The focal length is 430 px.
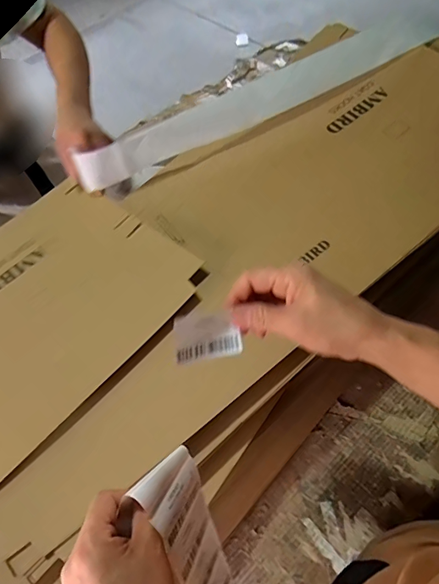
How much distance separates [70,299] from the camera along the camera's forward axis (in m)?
0.574

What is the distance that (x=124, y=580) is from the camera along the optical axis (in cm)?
28.7

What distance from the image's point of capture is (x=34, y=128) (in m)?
0.788

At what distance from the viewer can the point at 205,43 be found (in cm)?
202.7

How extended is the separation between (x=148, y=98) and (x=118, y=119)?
0.580 ft

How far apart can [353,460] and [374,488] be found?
0.148ft

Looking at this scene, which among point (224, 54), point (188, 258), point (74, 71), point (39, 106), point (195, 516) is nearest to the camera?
point (195, 516)

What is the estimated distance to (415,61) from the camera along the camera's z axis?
25.87 inches

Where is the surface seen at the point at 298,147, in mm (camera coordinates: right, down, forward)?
(120, -219, 643)

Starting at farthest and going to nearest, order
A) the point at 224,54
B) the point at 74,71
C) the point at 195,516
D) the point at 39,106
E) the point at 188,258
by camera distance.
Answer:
the point at 224,54 > the point at 39,106 > the point at 74,71 > the point at 188,258 > the point at 195,516

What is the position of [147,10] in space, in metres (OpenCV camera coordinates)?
(-0.364, -1.431, 2.157)

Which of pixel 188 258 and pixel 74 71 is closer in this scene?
pixel 188 258

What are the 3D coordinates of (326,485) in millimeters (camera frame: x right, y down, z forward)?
(152, 274, 610)

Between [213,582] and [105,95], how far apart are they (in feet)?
6.974

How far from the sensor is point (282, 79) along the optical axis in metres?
0.640

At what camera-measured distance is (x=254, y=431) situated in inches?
22.17

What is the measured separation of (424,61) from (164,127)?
0.422 m

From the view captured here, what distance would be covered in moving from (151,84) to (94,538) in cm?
213.6

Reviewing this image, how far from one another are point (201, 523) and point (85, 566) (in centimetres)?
11.6

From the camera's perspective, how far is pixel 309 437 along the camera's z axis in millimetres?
644

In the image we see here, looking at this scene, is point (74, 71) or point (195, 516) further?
point (74, 71)

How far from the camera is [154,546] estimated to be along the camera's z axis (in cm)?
31.1

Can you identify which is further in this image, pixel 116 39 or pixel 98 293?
pixel 116 39
